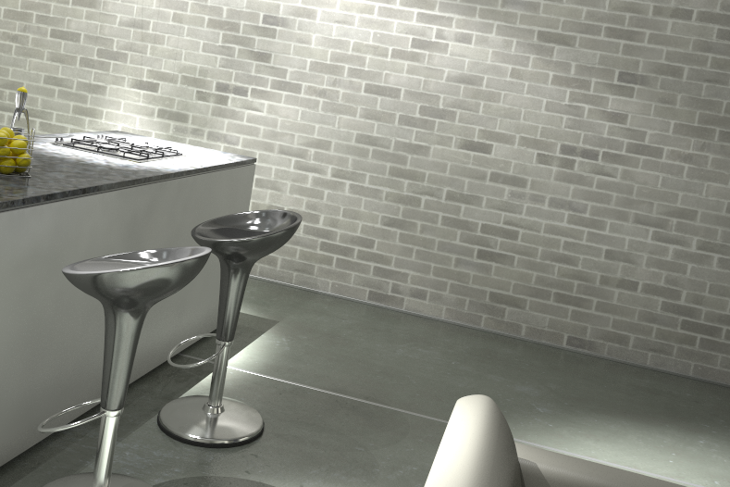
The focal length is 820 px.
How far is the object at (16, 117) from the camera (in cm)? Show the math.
Edges: (21, 86), (27, 147)
Real size ≈ 26.1 cm
Size in pixels = √((27 − 21)² + (147 − 86)²) = 61 px
Distance from the camera = focal length × real size / size in pixels = 820 × 26.1 / 61 = 350.9 cm
